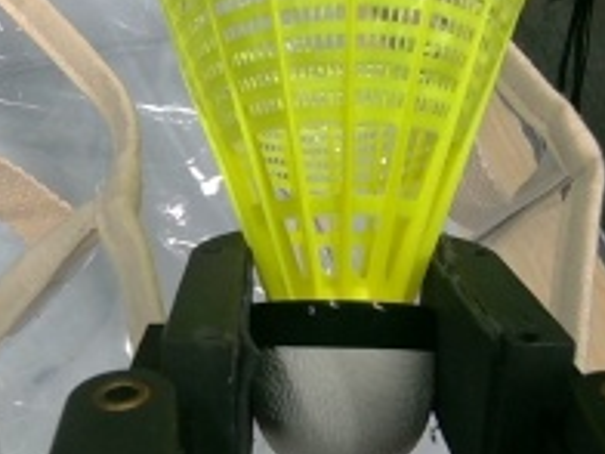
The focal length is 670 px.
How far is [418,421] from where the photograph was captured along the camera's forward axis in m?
0.089

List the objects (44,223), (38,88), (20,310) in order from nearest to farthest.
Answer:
(20,310), (44,223), (38,88)

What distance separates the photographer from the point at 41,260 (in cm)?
15.0

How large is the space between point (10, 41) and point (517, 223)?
0.913 ft

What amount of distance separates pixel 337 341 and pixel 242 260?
1.8cm

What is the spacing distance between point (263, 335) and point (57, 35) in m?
0.114

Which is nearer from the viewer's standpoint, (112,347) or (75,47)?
(75,47)

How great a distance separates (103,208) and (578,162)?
10.4 centimetres

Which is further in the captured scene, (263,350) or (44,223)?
(44,223)

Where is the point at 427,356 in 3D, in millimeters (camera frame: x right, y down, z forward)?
(17, 17, 90)

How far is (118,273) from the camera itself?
0.440 ft

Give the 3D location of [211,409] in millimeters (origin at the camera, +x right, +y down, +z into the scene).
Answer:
(-10, 20, 73)

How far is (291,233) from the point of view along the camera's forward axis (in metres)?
0.092

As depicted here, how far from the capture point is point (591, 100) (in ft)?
4.364

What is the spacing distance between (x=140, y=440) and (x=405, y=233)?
4.5 cm

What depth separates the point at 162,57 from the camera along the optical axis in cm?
37.0

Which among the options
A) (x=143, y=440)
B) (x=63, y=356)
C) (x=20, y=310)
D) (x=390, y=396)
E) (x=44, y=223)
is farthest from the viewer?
(x=63, y=356)

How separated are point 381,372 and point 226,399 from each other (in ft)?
0.074

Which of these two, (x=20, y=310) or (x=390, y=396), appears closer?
(x=390, y=396)

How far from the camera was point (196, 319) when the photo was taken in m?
0.079

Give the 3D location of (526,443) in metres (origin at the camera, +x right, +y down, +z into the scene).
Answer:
(0.025, 0.024, 0.075)

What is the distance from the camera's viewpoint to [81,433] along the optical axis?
0.062 metres

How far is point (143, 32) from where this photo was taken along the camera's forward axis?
14.72 inches
